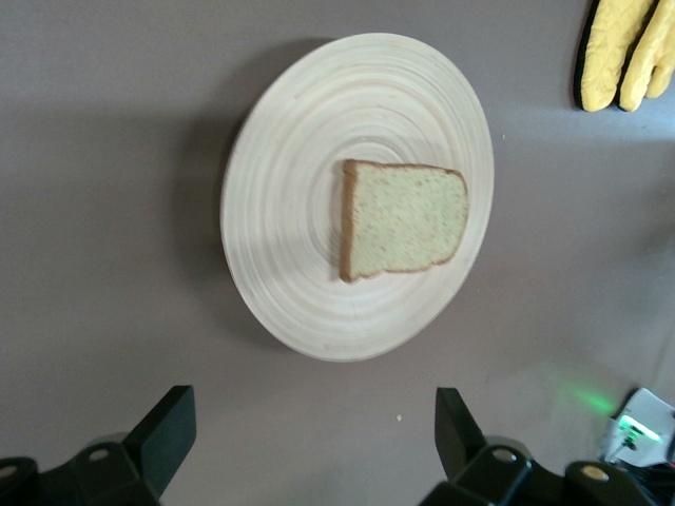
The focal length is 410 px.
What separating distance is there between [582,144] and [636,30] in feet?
0.538

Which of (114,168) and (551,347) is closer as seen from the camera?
(114,168)

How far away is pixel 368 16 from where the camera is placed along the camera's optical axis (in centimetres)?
37.3

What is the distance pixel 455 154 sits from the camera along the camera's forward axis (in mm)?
438

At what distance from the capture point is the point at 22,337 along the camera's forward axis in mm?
297

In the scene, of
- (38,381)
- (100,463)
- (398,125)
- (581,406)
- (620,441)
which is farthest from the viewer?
(620,441)

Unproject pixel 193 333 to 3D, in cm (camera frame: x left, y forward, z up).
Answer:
(13.3, 36.9, -6.9)

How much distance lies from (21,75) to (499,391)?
725 mm

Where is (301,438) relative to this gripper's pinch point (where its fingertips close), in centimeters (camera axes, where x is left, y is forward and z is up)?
(3.6, 31.2, -14.9)

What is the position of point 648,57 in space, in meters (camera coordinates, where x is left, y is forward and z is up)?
(-0.432, 0.571, 0.282)

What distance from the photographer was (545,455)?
88.3 centimetres

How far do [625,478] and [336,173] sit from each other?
12.88 inches

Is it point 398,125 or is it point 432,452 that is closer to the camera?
point 398,125

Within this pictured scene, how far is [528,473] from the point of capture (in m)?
0.100

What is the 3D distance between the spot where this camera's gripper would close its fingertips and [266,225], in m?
0.214

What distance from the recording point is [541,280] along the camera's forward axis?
658 millimetres

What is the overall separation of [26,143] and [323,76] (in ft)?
0.704

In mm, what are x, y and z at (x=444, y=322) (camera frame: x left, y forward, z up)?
(-141, 557, -88)

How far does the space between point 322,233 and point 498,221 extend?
11.07 inches

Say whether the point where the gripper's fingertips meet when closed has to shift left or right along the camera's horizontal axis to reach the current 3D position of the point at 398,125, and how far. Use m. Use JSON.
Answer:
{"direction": "right", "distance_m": 0.067}

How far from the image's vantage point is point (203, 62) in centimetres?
30.8

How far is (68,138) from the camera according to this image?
27.7 cm

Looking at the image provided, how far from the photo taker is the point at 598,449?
1.063m

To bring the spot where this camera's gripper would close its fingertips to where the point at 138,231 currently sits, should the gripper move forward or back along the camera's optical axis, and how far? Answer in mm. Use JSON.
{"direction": "forward", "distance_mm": 154}

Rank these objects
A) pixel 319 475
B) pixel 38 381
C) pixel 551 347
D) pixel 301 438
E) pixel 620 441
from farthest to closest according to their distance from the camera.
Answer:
pixel 620 441 > pixel 551 347 > pixel 319 475 > pixel 301 438 > pixel 38 381

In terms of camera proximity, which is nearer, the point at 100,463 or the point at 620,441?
the point at 100,463

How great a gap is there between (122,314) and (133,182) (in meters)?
0.107
